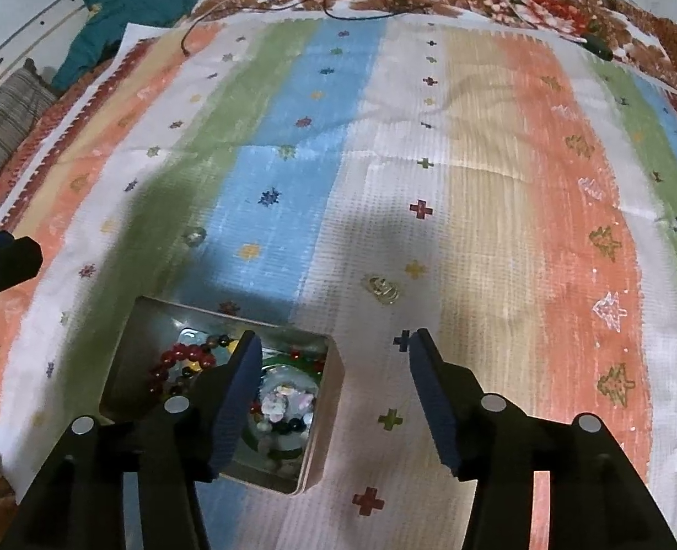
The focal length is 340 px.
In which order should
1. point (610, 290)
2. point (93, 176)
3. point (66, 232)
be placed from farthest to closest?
point (93, 176) > point (66, 232) > point (610, 290)

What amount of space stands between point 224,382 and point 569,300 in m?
0.270

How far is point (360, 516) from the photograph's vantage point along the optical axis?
0.178 meters

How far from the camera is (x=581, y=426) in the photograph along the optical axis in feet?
0.209

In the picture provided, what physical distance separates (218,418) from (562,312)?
0.870ft

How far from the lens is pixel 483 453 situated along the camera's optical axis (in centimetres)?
6.6

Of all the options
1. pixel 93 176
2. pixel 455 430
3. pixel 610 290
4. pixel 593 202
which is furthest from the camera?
pixel 93 176

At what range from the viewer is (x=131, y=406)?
0.643ft

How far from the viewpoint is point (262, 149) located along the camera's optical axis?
348 millimetres

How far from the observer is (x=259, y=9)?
0.561m

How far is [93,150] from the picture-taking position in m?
0.406

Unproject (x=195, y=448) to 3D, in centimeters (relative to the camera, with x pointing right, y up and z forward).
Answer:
(-3.3, -4.1, 6.7)

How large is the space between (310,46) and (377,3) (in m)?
0.241

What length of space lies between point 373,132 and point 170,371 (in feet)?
0.985

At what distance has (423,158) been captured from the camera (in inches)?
12.30

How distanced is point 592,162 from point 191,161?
0.472 meters

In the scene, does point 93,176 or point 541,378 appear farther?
point 93,176

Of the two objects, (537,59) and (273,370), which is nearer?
(273,370)

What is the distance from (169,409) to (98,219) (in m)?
0.369

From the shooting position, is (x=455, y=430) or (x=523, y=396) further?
(x=523, y=396)

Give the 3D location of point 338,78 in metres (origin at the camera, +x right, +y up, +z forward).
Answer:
(-0.001, 0.261, 0.399)

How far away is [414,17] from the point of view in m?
0.484

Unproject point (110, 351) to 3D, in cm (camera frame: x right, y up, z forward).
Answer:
(-20.6, -7.2, 25.1)
